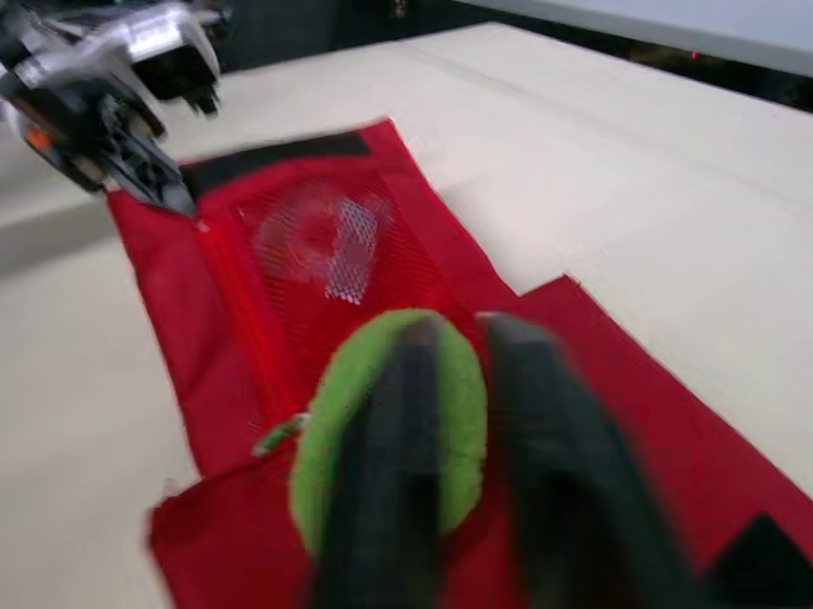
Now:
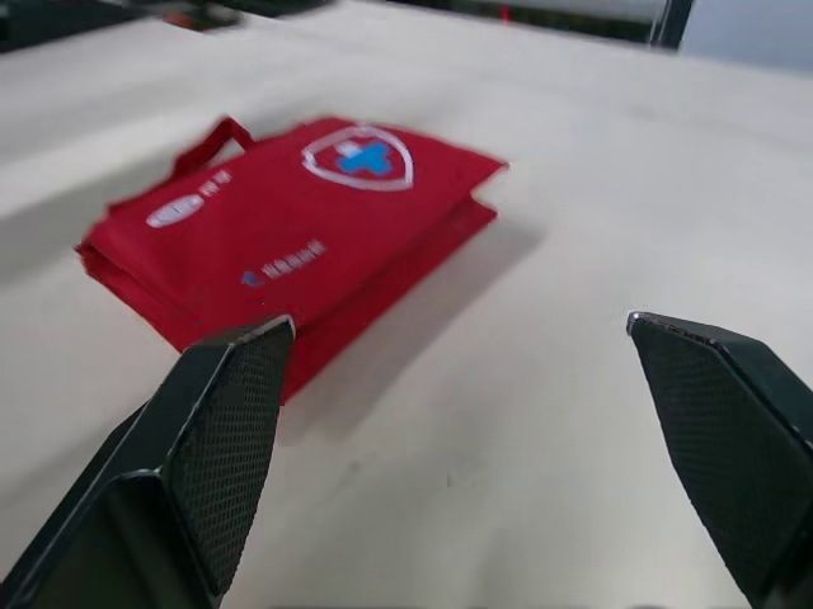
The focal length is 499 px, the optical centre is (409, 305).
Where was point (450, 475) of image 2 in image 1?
out of view
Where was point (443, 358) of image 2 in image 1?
out of view
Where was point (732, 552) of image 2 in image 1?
on the gripper
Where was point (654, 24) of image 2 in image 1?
out of view
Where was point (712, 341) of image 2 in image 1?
on the gripper
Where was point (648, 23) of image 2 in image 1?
out of view
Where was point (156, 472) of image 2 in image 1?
on the gripper
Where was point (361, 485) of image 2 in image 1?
out of view
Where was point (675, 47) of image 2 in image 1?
out of view
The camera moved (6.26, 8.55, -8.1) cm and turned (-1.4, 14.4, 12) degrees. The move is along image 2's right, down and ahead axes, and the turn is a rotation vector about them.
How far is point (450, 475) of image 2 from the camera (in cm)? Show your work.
Match in image 1: out of view, so can't triangulate
Depth: about 18.1 cm
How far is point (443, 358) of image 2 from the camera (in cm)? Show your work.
Match in image 1: out of view, so can't triangulate
Depth: about 22.6 cm
